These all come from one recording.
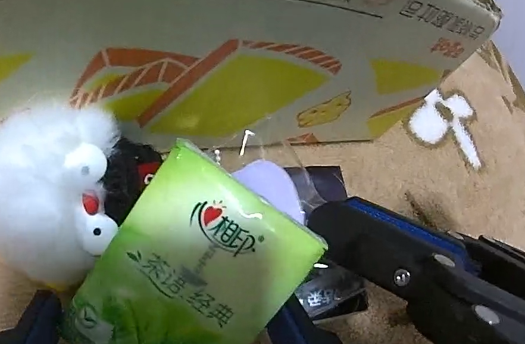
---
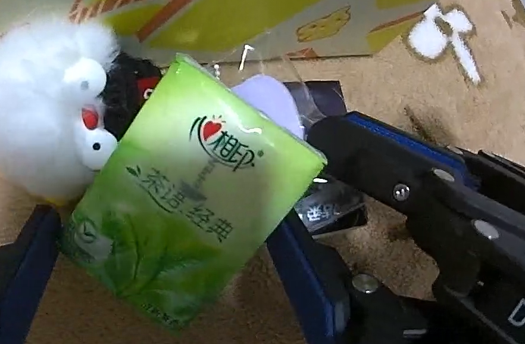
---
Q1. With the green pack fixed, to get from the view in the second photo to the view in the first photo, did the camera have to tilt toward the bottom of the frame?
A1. No.

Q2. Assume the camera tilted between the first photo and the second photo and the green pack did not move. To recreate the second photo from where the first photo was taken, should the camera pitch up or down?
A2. Down.

